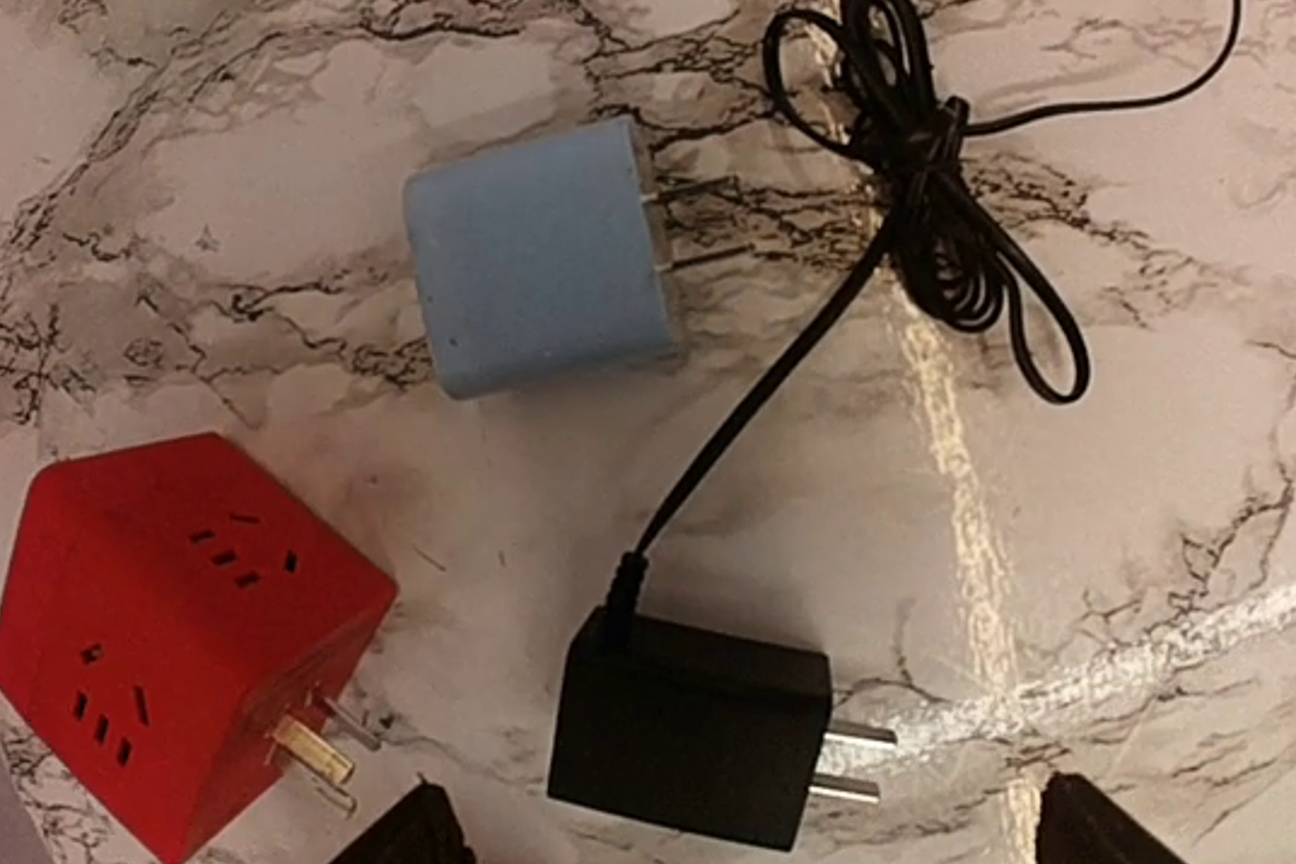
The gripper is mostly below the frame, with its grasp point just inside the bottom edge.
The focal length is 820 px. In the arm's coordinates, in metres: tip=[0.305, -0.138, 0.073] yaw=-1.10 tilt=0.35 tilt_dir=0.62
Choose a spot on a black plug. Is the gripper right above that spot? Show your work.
Black plug: pixel (691, 730)
Where the gripper would land: (763, 685)
Gap right in the image ≈ -0.013 m
Gap up in the image ≈ -0.008 m
Image right, in the arm's axes = (cos(yaw), sin(yaw)) = (cos(-1.10), sin(-1.10)) = (0.454, -0.891)
Image up, in the arm's axes = (-sin(yaw), cos(yaw)) = (0.891, 0.454)
Move = gap right × image right + gap up × image up = -0.013 × (0.454, -0.891) + (-0.008) × (0.891, 0.454) = (-0.013, 0.008) m
Target = tip + move = (0.305, -0.138) + (-0.013, 0.008) = (0.292, -0.130) m
Length of the move = √((-0.013)² + 0.008²) = 0.015 m
Lined up (within 0.02 m)? 0.015 < 0.02, so yes
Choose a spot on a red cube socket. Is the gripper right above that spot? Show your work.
Red cube socket: pixel (187, 609)
Where the gripper would land: (763, 685)
Gap right in the image ≈ -0.093 m
Gap up in the image ≈ 0.020 m
Image right, in the arm's axes = (cos(yaw), sin(yaw)) = (cos(-1.10), sin(-1.10)) = (0.454, -0.891)
Image up, in the arm's axes = (-sin(yaw), cos(yaw)) = (0.891, 0.454)
Move = gap right × image right + gap up × image up = -0.093 × (0.454, -0.891) + 0.020 × (0.891, 0.454) = (-0.024, 0.092) m
Target = tip + move = (0.305, -0.138) + (-0.024, 0.092) = (0.281, -0.046) m
Length of the move = √((-0.024)² + 0.092²) = 0.095 m
Lined up (within 0.02 m)? 0.095 ≥ 0.02, so no
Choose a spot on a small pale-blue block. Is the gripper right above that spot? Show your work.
Small pale-blue block: pixel (529, 232)
Where the gripper would land: (763, 685)
Gap right in the image ≈ -0.037 m
Gap up in the image ≈ 0.079 m
Image right, in the arm's axes = (cos(yaw), sin(yaw)) = (cos(-1.10), sin(-1.10)) = (0.454, -0.891)
Image up, in the arm's axes = (-sin(yaw), cos(yaw)) = (0.891, 0.454)
Move = gap right × image right + gap up × image up = -0.037 × (0.454, -0.891) + 0.079 × (0.891, 0.454) = (0.054, 0.069) m
Target = tip + move = (0.305, -0.138) + (0.054, 0.069) = (0.359, -0.069) m
Length of the move = √(0.054² + 0.069²) = 0.088 m
Lined up (within 0.02 m)? 0.088 ≥ 0.02, so no
